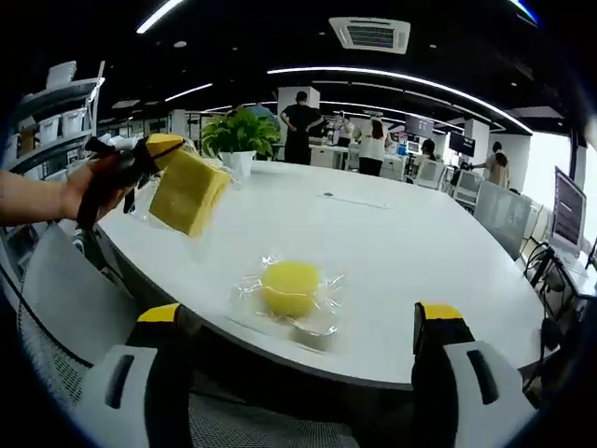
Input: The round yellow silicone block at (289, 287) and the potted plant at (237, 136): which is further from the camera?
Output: the potted plant
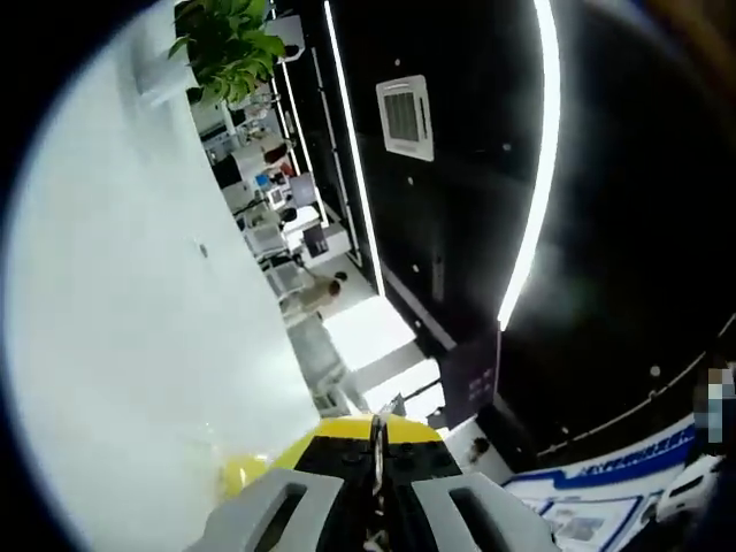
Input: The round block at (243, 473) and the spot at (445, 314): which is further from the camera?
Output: the spot at (445, 314)
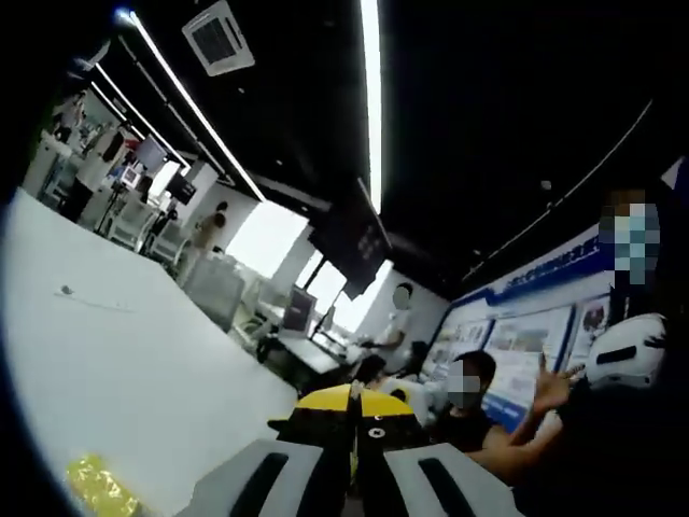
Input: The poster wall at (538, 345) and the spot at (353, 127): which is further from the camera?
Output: the spot at (353, 127)
